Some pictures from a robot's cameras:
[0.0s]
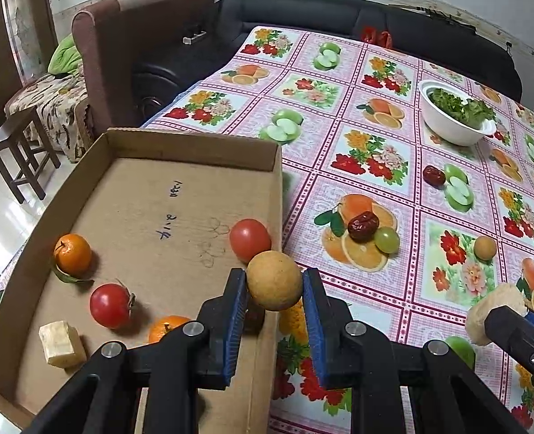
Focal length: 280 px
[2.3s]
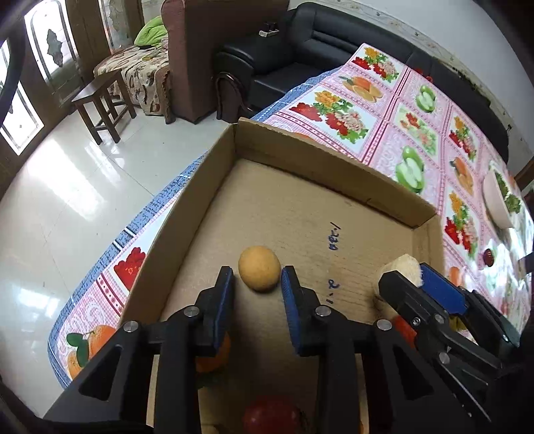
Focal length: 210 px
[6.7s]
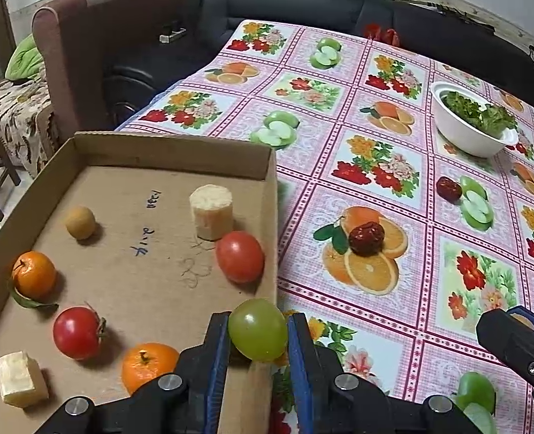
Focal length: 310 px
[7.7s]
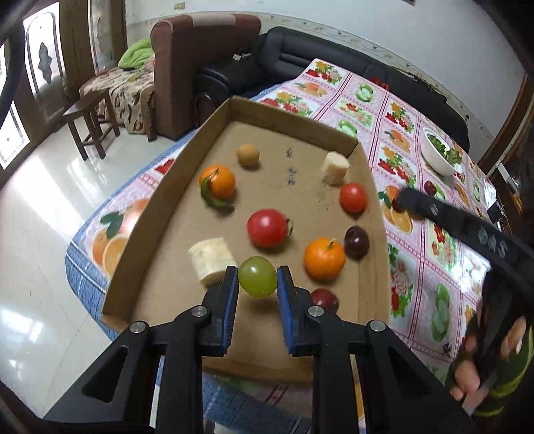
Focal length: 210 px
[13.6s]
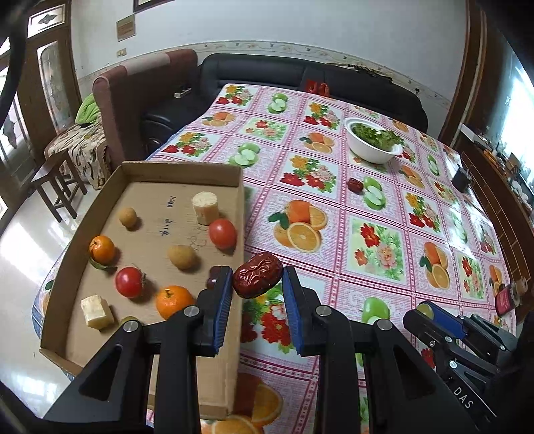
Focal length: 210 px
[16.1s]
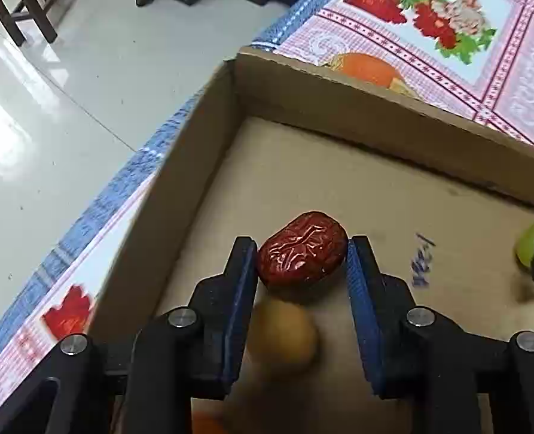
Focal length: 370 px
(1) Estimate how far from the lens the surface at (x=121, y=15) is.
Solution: 49.4in.
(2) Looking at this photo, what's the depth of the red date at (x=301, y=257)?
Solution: 4.6in.
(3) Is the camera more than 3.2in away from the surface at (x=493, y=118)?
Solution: Yes.
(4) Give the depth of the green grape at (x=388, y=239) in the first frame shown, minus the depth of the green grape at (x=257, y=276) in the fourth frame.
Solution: 4.4in.
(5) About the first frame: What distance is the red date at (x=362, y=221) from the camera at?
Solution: 9.3in.
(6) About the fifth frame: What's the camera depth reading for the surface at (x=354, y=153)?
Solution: 16.4in.
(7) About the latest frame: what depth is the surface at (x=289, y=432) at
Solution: 5.0in.
